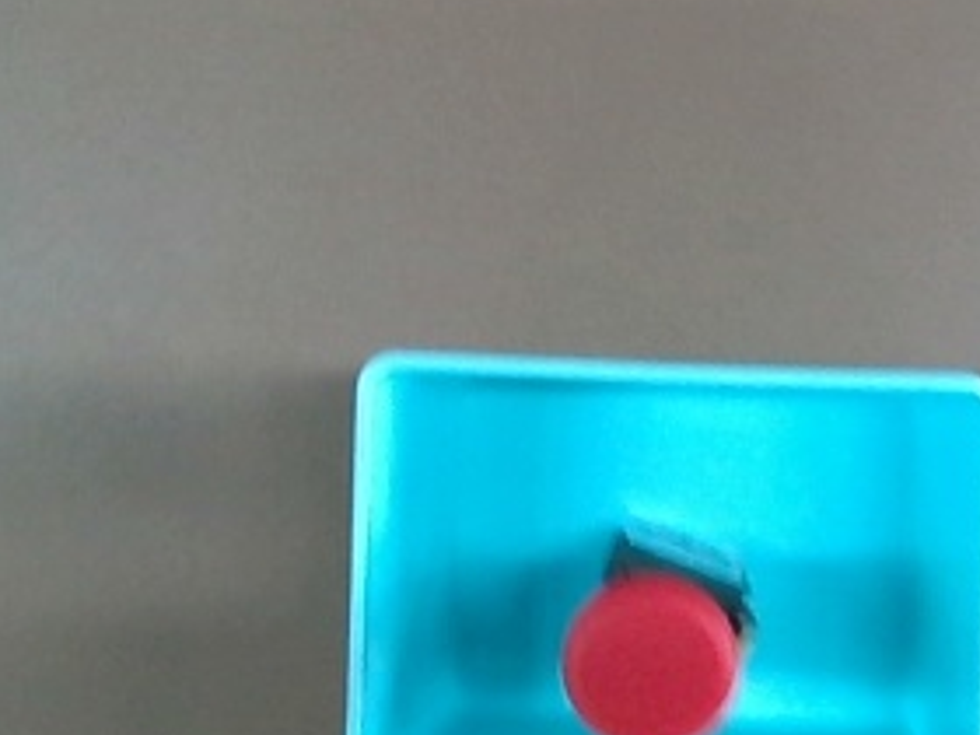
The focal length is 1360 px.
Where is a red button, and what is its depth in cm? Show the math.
Location: (652, 649)
Edge pixels: (590, 727), (716, 600)
Size in pixels = √((716 − 590)² + (727 − 600)²) = 179 px
True size ≈ 3.9 cm
Depth = focal length × true size ÷ size in pixels = 1360 × 3.9 ÷ 179 = 29.6 cm
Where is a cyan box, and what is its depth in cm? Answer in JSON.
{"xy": [848, 488], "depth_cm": 37.0}
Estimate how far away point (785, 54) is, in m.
0.37
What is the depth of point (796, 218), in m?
0.37
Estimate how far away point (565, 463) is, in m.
0.37
